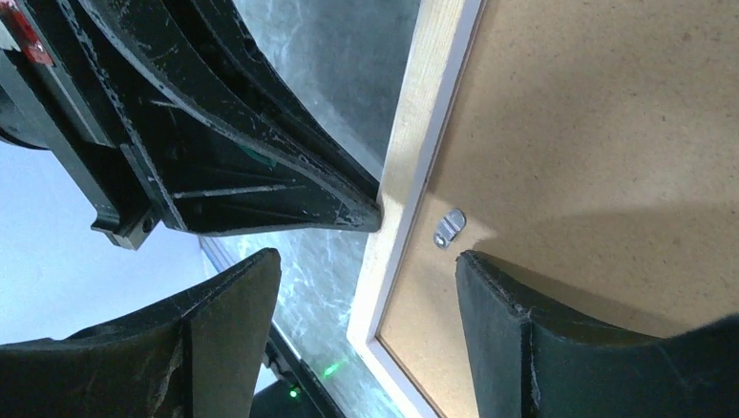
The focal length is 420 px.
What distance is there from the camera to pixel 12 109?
0.466ft

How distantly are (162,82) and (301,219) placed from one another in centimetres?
7.6

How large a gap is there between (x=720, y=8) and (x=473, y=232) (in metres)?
0.09

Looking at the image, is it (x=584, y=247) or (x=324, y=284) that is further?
(x=324, y=284)

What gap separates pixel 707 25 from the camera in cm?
7.5

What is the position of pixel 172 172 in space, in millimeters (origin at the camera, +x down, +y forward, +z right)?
(-14, 154, -72)

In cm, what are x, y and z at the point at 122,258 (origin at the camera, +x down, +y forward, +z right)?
(6.3, 54.3, -31.8)

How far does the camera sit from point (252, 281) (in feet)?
0.39

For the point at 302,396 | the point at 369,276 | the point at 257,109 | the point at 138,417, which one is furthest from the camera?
the point at 302,396

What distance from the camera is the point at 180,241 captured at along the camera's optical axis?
588mm

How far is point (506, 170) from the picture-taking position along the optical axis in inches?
4.86

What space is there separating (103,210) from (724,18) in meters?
0.19

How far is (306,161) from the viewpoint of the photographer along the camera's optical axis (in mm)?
152

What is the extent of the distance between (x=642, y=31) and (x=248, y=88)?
4.58 inches

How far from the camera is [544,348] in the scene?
0.220 feet

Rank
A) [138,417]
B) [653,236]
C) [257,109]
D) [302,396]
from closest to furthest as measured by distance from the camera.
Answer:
[138,417] → [653,236] → [257,109] → [302,396]

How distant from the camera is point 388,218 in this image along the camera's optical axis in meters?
0.17

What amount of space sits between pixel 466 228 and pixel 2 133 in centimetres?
17.1

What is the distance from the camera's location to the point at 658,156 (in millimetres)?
90

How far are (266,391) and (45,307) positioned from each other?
317 millimetres

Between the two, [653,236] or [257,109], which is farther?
[257,109]

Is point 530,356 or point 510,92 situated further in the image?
point 510,92

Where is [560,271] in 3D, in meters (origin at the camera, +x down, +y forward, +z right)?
(0.018, 0.120, 0.057)
